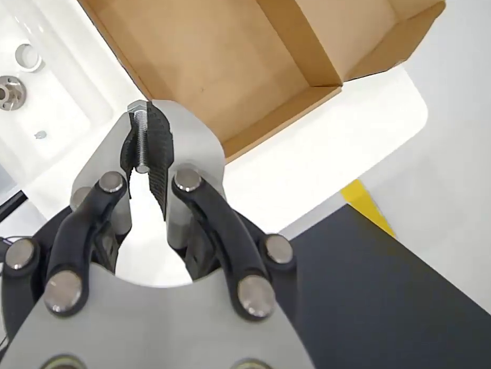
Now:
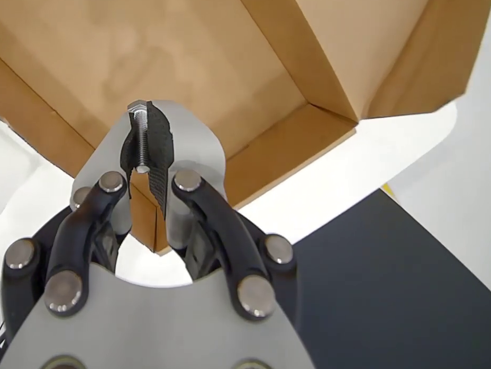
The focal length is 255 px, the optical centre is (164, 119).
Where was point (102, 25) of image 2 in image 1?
[179, 23]
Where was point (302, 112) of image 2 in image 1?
[306, 92]
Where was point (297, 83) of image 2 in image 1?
[302, 71]
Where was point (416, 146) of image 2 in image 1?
[397, 133]
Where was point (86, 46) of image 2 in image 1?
[166, 35]
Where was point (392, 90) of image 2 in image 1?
[363, 67]
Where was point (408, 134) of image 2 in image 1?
[389, 122]
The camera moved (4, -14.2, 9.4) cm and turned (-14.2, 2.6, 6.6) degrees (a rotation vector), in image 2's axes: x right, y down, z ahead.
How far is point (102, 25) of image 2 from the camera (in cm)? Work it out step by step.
Match in image 1: (179, 23)
Lens distortion: small
With the camera's turn undone = (179, 23) rotated by (14.2, -2.6, -6.6) degrees = (152, -59)
Shift in y = -59 − 25 = -84 px
Pixels from centre = -59 − 119 = -178 px
Depth = (focal length × move down − pixels from centre × move ahead) ÷ shift = (255 × (-14.2) − (-178) × 9.4) ÷ (-84) = (-3621 − (-1673.2)) ÷ (-84) = -1947.8 ÷ (-84) = 23.2 cm
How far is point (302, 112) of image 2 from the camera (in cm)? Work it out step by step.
Match in image 1: (306, 92)
Lens distortion: small
With the camera's turn undone = (306, 92) rotated by (14.2, -2.6, -6.6) degrees = (292, 10)
Shift in y = 10 − 112 = -102 px
Pixels from centre = 10 − 119 = -109 px
Depth = (focal length × move down − pixels from centre × move ahead) ÷ shift = (255 × (-14.2) − (-109) × 9.4) ÷ (-102) = (-3621 − (-1024.6)) ÷ (-102) = -2596.4 ÷ (-102) = 25.5 cm
